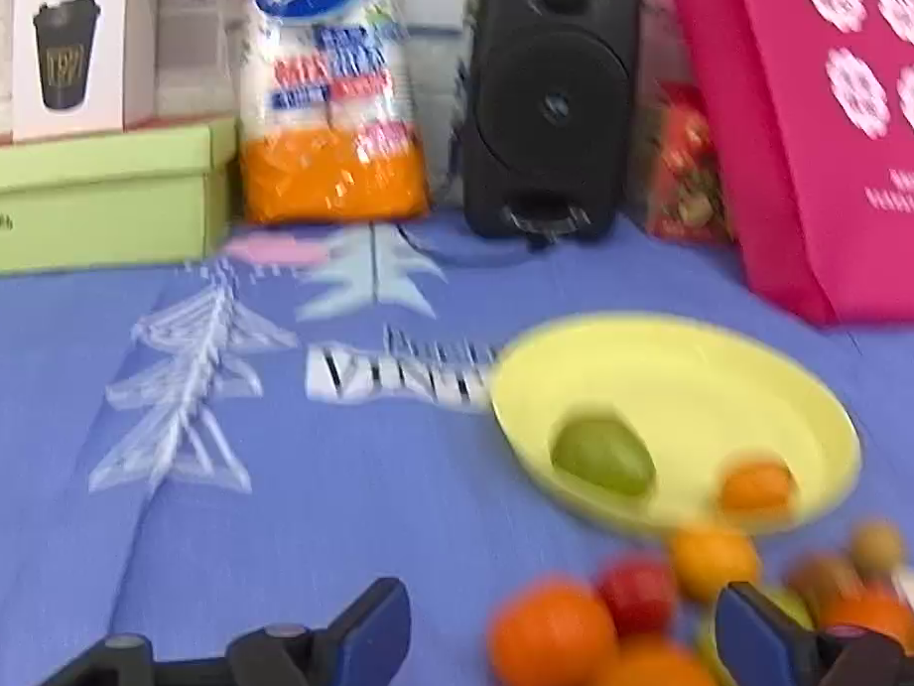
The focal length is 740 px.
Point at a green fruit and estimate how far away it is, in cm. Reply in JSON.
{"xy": [600, 455], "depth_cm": 30.1}
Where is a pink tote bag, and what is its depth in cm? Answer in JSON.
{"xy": [843, 88], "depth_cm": 51.9}
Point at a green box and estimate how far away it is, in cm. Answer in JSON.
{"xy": [58, 202], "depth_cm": 41.1}
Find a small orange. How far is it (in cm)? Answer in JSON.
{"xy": [753, 483], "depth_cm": 30.9}
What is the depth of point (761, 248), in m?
0.518
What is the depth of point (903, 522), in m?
0.328
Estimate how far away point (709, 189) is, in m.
0.588
